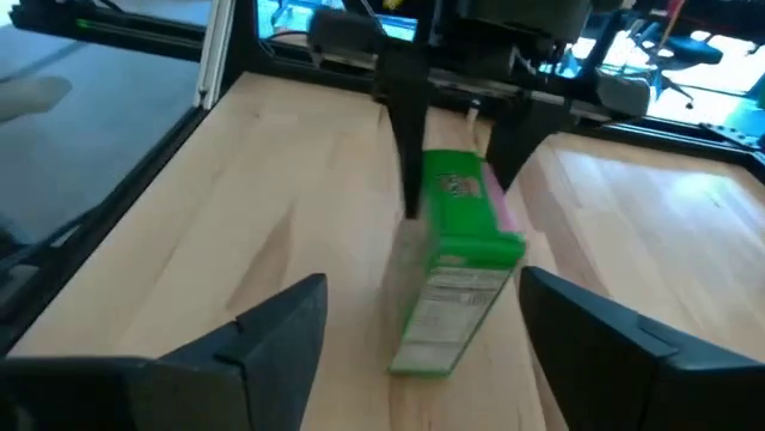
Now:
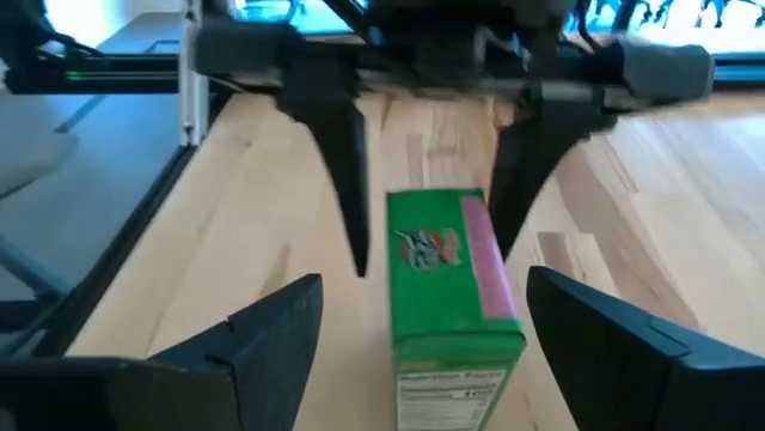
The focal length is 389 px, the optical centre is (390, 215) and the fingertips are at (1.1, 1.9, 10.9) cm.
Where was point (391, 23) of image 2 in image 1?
[453, 33]
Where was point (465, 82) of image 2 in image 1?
[480, 82]
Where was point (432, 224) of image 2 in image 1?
[461, 172]
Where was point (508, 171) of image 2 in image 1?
[500, 146]
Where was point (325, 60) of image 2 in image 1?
[407, 52]
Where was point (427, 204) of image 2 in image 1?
[456, 159]
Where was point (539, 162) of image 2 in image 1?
[524, 143]
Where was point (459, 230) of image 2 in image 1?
[479, 178]
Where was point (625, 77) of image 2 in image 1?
[597, 92]
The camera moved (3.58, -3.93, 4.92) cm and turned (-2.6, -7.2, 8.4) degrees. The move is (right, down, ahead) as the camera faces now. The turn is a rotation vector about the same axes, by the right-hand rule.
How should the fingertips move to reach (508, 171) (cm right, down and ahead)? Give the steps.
Match in image 1: (500, 146)
Lens distortion: small
Without the rotation = (500, 146) rotated by (2.6, 7.2, -8.4) degrees = (543, 104)
Shift in y = 104 − 171 = -67 px
Pixels from centre = 104 − 215 = -111 px
Depth = (focal length × move down − pixels from centre × move ahead) / shift = (389 × (-3.93) − (-111) × 4.92) / (-67) = (-1528.77 − (-546.12)) / (-67) = -982.65 / (-67) = 14.7 cm
Right of the camera = (x − centre x) × depth / focal length = (508 − 390) × 14.7 / 389 = 4.5 cm
Down from the camera = (y − centre y) × depth / focal length = (171 − 215) × 14.7 / 389 = -1.7 cm
Offset = (right, down, depth) − fingertips = (4.5, -1.7, 14.7) − (1.1, 1.9, 10.9) = (3.4, -3.6, 3.8) cm
Between the fingers? no
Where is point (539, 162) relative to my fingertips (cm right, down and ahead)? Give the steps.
Match in image 1: (524, 143)
Lens distortion: small
Without the rotation = (524, 143) rotated by (2.6, 7.2, -8.4) degrees = (569, 97)
Shift in y = 97 − 162 = -65 px
Pixels from centre = 97 − 215 = -118 px
Depth = (focal length × move down − pixels from centre × move ahead) / shift = (389 × (-3.93) − (-118) × 4.92) / (-65) = (-1528.77 − (-580.56)) / (-65) = -948.21 / (-65) = 14.6 cm
Right of the camera = (x − centre x) × depth / focal length = (539 − 390) × 14.6 / 389 = 5.6 cm
Down from the camera = (y − centre y) × depth / focal length = (162 − 215) × 14.6 / 389 = -2.0 cm
Offset = (right, down, depth) − fingertips = (5.6, -2.0, 14.6) − (1.1, 1.9, 10.9) = (4.5, -3.9, 3.7) cm
Between the fingers? no
